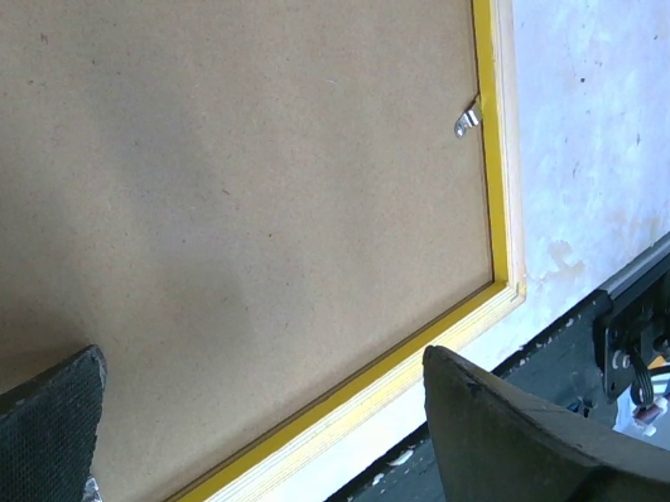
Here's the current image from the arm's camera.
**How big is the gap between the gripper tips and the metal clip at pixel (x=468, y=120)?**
roughly 14.8 cm

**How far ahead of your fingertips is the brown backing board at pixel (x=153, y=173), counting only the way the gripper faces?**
roughly 4.4 cm

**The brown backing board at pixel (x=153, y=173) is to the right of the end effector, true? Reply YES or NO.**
NO

